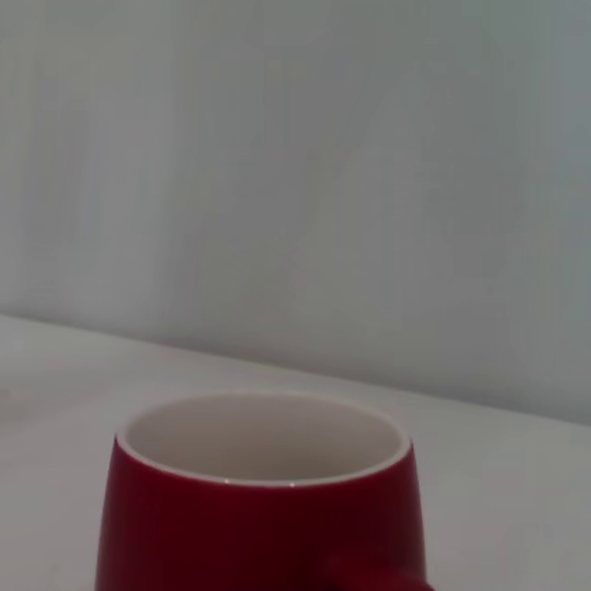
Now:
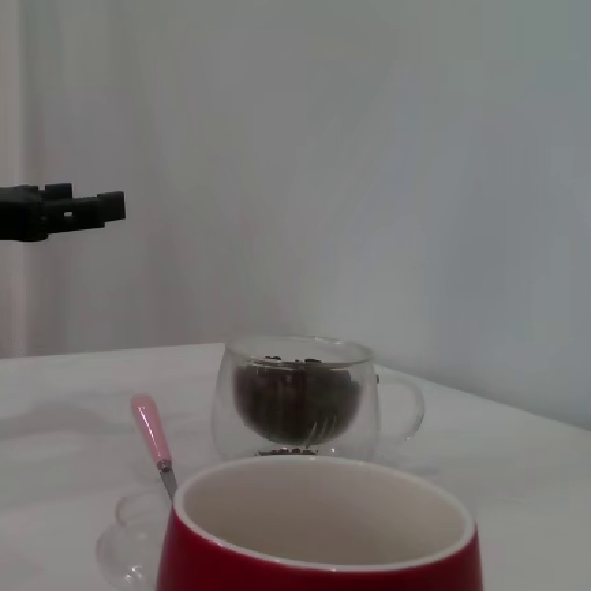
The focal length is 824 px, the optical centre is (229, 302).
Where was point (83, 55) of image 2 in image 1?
out of view
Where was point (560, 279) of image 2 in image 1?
[111, 211]
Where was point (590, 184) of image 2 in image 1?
[125, 126]
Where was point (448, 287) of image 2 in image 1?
[21, 226]
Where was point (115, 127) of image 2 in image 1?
out of view
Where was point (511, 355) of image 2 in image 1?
[80, 284]
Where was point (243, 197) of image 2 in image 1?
out of view
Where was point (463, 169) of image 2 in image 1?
[22, 113]
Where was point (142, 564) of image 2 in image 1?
out of view
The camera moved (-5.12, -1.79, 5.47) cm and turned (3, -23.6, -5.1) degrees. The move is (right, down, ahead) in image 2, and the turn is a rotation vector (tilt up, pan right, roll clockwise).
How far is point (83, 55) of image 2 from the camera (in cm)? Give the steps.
Match in image 1: out of view, so can't triangulate
Depth by eye ≈ 112.9 cm
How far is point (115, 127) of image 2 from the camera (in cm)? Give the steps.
Match in image 1: out of view, so can't triangulate
Depth by eye ≈ 108.5 cm
